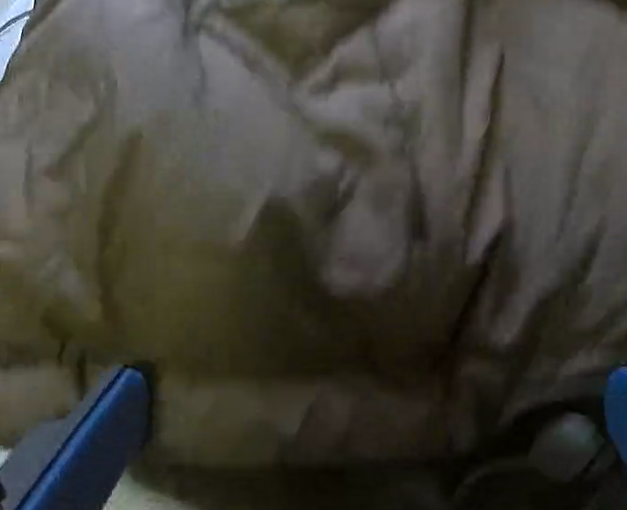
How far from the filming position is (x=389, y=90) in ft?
0.46

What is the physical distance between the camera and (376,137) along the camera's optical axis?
0.14 meters

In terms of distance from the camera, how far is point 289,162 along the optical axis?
0.13 m

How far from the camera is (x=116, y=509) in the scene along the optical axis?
0.16 meters

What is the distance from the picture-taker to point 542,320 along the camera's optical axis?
0.12 m

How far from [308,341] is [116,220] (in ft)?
0.18

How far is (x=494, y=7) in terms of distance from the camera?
0.15m

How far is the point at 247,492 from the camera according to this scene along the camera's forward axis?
0.15 metres

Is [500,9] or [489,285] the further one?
[500,9]

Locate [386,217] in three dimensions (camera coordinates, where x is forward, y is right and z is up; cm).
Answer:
(12.6, 1.7, 0.9)

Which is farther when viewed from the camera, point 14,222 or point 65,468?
point 14,222

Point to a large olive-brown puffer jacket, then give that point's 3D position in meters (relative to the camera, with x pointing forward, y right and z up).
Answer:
(466, 103), at (0.141, 0.040, 0.040)

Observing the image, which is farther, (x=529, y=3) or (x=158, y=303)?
(x=529, y=3)

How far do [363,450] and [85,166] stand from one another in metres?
0.10

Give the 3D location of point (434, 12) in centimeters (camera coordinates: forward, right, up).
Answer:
(15.3, 3.5, 7.2)

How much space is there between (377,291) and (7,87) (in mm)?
143

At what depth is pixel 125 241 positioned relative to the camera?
0.13 meters

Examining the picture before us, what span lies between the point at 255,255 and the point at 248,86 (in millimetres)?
49
